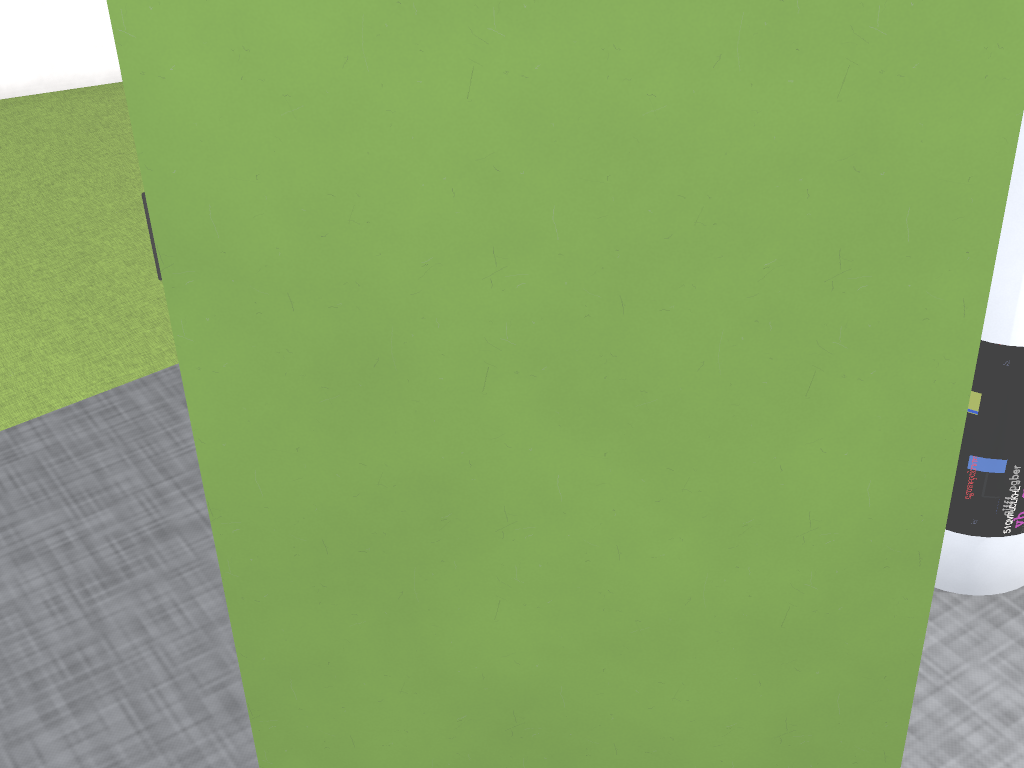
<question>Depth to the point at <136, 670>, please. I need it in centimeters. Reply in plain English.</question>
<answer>74.4 cm from the camera.</answer>
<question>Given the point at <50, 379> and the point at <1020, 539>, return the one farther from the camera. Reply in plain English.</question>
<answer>The farther one is the point at <50, 379>.</answer>
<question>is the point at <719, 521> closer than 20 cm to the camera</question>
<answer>No</answer>
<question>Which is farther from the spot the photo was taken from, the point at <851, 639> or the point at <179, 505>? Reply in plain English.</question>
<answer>The point at <179, 505> lies farther out.</answer>
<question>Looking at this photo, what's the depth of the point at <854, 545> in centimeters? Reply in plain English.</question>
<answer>Close to 43.0 cm.</answer>
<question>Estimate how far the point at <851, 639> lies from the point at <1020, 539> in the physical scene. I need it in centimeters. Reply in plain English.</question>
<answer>Around 33.2 cm.</answer>
